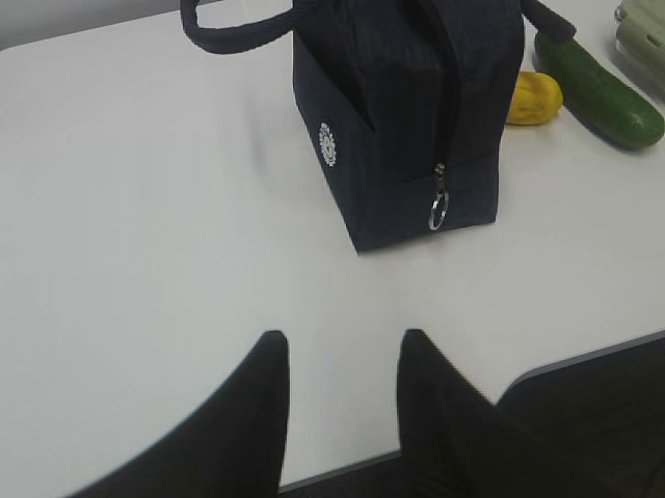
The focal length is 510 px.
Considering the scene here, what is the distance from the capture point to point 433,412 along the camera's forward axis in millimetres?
83

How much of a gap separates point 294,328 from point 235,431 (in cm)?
30.7

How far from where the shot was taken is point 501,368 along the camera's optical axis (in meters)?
0.349

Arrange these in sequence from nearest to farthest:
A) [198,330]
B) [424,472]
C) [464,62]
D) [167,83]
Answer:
[424,472]
[464,62]
[198,330]
[167,83]

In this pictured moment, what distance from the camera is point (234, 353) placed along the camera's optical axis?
1.223 ft

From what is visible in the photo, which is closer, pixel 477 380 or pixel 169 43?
pixel 477 380

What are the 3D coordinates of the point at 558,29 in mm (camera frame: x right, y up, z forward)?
(162, 145, 370)

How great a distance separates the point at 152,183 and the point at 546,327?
362 mm

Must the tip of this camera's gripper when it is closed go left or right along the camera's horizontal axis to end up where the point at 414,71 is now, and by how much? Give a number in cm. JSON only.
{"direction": "right", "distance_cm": 4.4}

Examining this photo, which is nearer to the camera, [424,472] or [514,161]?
[424,472]

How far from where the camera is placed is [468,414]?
82mm

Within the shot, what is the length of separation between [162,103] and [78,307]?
0.250 metres

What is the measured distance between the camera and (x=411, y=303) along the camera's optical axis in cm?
38.4

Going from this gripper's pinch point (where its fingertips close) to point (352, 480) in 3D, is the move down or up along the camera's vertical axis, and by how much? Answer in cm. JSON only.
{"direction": "down", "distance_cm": 12.3}

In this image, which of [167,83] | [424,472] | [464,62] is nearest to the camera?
[424,472]

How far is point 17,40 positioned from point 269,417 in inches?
29.52

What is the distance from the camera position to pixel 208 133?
0.520m

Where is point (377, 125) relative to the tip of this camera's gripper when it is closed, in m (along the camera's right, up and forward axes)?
(0.026, 0.098, 0.194)

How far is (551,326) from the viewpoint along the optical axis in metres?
0.364

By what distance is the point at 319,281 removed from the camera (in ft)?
1.321

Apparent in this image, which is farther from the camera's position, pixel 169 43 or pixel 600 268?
pixel 169 43

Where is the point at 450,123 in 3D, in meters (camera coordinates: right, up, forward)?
(0.073, 0.067, 0.319)

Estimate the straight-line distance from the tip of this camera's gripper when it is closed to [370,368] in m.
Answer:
0.246

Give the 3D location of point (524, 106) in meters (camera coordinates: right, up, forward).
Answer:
(0.171, 0.112, 0.459)

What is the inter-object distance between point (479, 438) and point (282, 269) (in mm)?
344

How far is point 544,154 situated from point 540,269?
12.5 centimetres

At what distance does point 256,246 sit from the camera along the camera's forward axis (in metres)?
0.429
